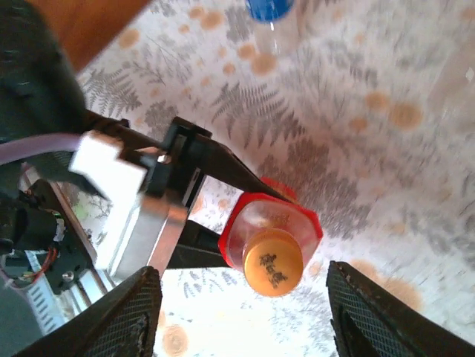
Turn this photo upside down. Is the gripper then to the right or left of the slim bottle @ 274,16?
right
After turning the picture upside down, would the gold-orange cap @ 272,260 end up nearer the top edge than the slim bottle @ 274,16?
yes
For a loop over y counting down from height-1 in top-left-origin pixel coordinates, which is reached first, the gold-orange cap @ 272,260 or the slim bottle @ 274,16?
the gold-orange cap
